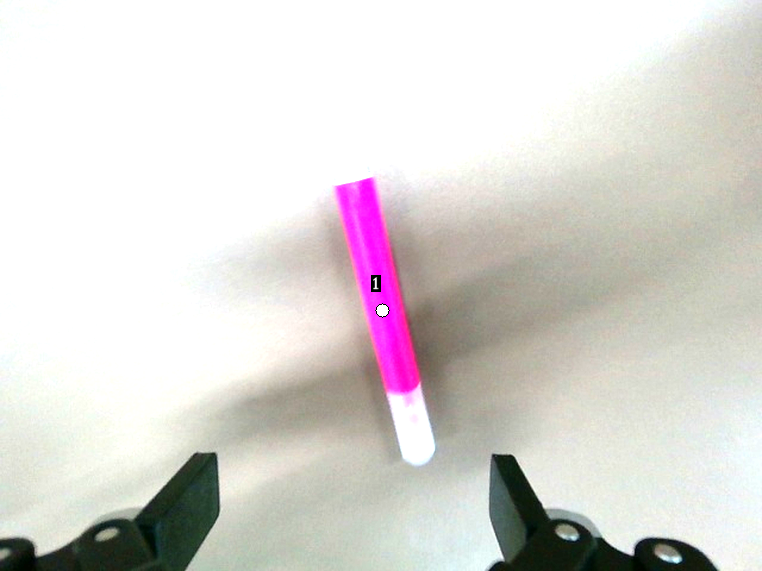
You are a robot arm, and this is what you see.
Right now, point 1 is 5.7 cm from the gripper tips.
